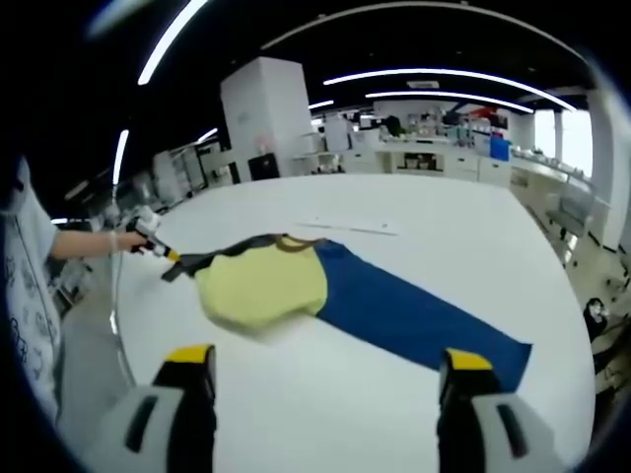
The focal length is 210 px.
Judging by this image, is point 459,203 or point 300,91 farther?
point 300,91

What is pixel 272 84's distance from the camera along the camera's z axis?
2151 millimetres

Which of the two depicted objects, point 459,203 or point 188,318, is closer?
point 188,318

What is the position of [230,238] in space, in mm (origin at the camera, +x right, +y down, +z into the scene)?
(-296, -46, 607)

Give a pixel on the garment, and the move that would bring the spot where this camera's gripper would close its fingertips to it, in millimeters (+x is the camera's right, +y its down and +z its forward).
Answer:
[345, 290], offset (23, 5, 213)

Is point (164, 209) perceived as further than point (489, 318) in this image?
Yes

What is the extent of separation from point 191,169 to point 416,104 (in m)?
6.83

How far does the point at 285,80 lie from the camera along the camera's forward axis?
2.29 meters

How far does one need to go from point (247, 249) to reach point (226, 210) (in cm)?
52.5

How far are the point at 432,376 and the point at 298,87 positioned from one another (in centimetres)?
367.7

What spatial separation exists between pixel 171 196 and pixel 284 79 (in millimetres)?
4459

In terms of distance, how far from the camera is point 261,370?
0.23 m

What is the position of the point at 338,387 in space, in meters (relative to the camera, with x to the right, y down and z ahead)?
(0.016, 0.151, 0.200)

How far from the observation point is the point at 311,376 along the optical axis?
219 millimetres

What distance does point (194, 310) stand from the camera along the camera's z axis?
347 millimetres

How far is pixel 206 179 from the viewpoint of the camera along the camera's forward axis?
5.08 m

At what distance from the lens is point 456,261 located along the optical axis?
13.84 inches

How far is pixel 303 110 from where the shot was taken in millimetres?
2736
